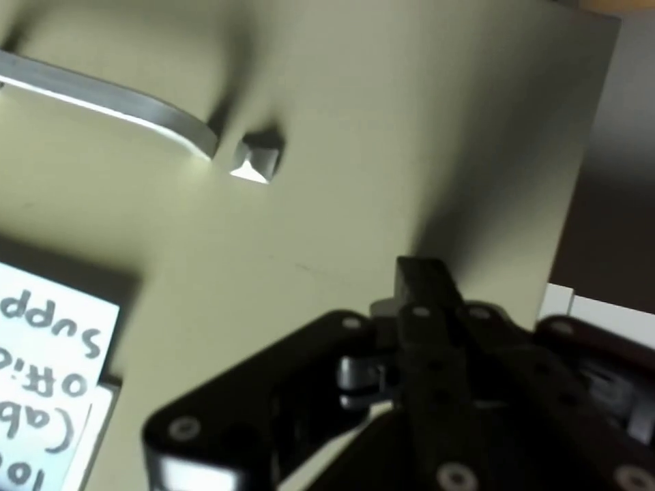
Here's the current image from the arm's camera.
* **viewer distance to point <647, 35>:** 84.9 centimetres.
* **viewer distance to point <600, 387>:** 11.1 centimetres.
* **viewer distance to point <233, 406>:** 9.1 centimetres.
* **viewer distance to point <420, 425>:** 7.9 centimetres.
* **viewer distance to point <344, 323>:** 11.9 centimetres.
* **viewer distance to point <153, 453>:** 8.0 centimetres.
